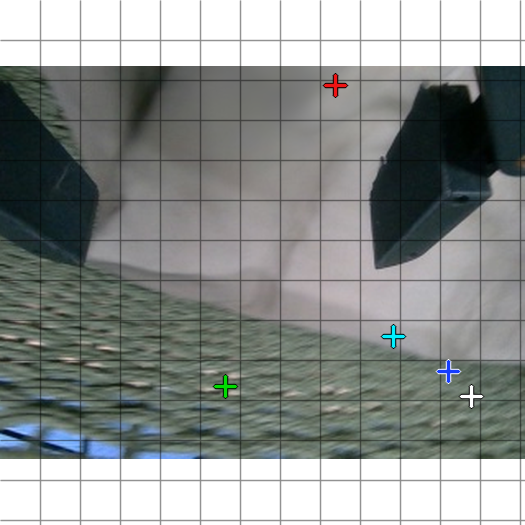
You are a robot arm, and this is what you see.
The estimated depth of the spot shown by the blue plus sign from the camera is 21.7 centimetres.
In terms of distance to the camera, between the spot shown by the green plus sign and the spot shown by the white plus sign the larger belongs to the spot shown by the white plus sign.
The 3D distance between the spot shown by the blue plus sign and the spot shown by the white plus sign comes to 1.8 centimetres.
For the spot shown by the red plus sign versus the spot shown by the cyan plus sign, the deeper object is the spot shown by the cyan plus sign.
